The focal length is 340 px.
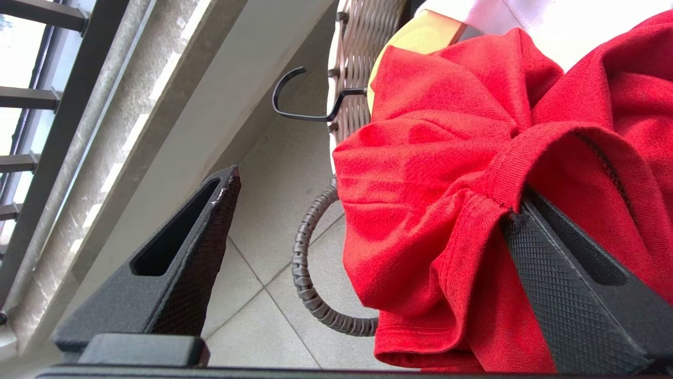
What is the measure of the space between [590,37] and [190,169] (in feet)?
2.08

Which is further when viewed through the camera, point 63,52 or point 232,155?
point 232,155

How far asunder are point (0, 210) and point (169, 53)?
0.44 metres

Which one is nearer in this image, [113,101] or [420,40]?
[420,40]

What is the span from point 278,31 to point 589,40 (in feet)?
1.36

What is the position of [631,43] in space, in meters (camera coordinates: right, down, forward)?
(0.117, -0.059, 0.136)

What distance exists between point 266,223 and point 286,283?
14.4 cm

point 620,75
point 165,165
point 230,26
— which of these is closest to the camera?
point 620,75

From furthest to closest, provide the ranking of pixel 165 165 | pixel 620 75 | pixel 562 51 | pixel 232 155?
pixel 232 155 → pixel 165 165 → pixel 562 51 → pixel 620 75

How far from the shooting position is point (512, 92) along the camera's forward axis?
16.6 cm

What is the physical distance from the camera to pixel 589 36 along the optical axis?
196 millimetres

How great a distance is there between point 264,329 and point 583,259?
0.85 metres

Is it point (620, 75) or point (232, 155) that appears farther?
point (232, 155)

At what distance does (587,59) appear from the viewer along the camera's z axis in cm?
14.3

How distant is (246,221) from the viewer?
2.618 ft

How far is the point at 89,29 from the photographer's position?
412mm

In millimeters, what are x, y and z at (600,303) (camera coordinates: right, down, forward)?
(53, 22, 69)

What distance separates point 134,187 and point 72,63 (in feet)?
0.71

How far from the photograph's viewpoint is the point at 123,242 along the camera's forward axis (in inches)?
28.55

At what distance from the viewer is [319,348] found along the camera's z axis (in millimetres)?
757

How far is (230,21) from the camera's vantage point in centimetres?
42.3

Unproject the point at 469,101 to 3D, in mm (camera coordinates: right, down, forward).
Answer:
(65, -45, 169)

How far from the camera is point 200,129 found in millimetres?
574
